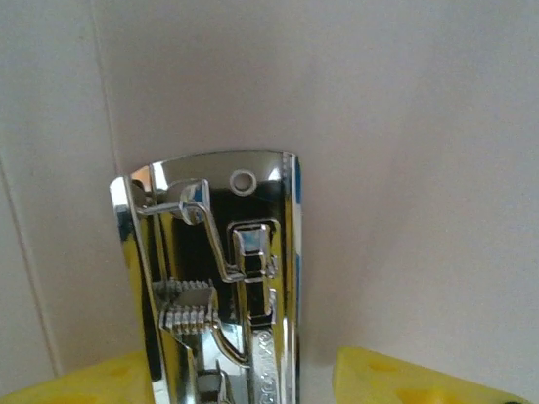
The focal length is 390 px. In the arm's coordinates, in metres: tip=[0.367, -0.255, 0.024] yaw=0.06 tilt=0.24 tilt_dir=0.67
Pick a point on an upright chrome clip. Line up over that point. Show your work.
Upright chrome clip: pixel (223, 284)
Going straight down, the gripper lands at: (248, 366)
Offset right in the image: about -0.005 m
Offset up in the image: about 0.026 m
Image right, in the arm's axes = (cos(yaw), sin(yaw)) = (cos(0.06), sin(0.06)) = (0.998, 0.060)
Image up, in the arm's axes = (-sin(yaw), cos(yaw)) = (-0.060, 0.998)
Move = offset right * image right + offset up * image up = -0.005 * (0.998, 0.060) + 0.026 * (-0.060, 0.998) = (-0.007, 0.026) m
Goal = tip + move = (0.367, -0.255) + (-0.007, 0.026) = (0.360, -0.229) m
Length of the move = sqrt((-0.007)^2 + 0.026^2) = 0.027 m
Lined up to begin with (within 0.02 m)? 0.027 >= 0.02, so no
